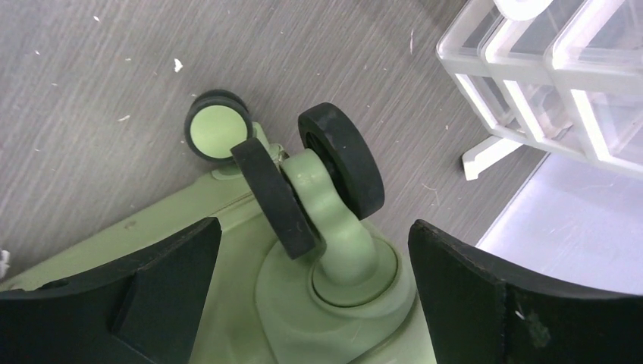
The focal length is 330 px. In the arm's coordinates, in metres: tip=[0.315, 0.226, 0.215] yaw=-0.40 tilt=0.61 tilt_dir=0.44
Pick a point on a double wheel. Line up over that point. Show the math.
Double wheel: at (333, 174)
Going straight down, the gripper lands at: (310, 226)
Error right in the picture ≈ 0.007 m
Error up in the picture ≈ 0.026 m
Picture right, in the arm's axes = (cos(yaw), sin(yaw)) = (cos(-0.40), sin(-0.40)) = (0.921, -0.389)
Picture up, in the arm's axes = (-sin(yaw), cos(yaw)) = (0.389, 0.921)
Move = error right × picture right + error up × picture up = 0.007 × (0.921, -0.389) + 0.026 × (0.389, 0.921) = (0.017, 0.021) m
Target = tip + move = (0.315, 0.226) + (0.017, 0.021) = (0.332, 0.247) m
Length of the move = √(0.017² + 0.021²) = 0.027 m
Lined up already (within 0.02 m)? 0.027 ≥ 0.02, so no
